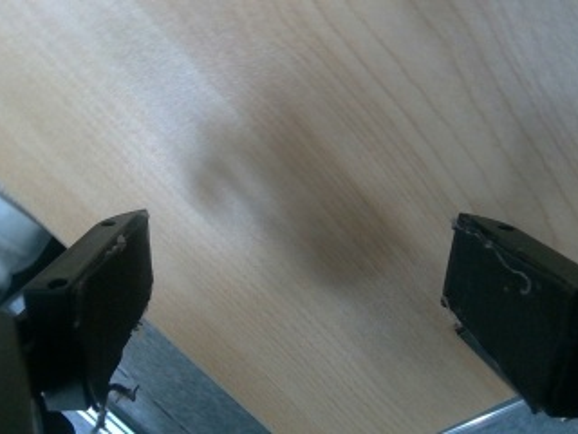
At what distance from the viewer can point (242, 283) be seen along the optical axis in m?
0.138

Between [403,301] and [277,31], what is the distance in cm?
9.4

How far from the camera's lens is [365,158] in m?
0.119

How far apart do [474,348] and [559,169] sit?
6.6 centimetres

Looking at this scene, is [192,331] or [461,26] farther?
[192,331]

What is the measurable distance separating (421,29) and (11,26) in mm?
117

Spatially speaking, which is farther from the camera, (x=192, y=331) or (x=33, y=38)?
(x=192, y=331)

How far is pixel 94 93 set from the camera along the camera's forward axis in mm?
115

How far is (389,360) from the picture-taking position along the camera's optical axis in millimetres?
147

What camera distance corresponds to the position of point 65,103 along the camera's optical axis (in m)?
0.117

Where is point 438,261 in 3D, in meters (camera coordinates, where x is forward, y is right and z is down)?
(0.130, 0.048, 0.014)

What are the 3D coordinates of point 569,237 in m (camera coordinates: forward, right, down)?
(0.125, 0.085, 0.006)

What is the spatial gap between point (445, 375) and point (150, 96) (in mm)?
140

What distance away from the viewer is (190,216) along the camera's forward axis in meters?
0.129

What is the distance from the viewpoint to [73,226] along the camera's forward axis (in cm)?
13.3

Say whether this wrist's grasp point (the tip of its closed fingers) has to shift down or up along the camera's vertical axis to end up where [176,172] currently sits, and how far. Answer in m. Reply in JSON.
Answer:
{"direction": "up", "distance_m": 0.021}

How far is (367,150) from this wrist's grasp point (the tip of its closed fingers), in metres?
0.035

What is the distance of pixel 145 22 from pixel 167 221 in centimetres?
6.1

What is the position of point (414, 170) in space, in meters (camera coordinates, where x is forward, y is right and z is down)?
(0.120, 0.037, -0.014)

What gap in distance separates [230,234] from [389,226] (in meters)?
0.051

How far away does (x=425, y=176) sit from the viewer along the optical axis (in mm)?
120

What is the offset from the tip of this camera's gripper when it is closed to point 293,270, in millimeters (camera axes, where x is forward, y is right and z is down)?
(22, 1, 12)

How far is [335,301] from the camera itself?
138mm

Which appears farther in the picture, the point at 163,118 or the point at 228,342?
the point at 228,342

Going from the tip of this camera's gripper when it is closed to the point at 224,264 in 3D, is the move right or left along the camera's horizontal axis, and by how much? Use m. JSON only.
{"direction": "left", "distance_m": 0.023}
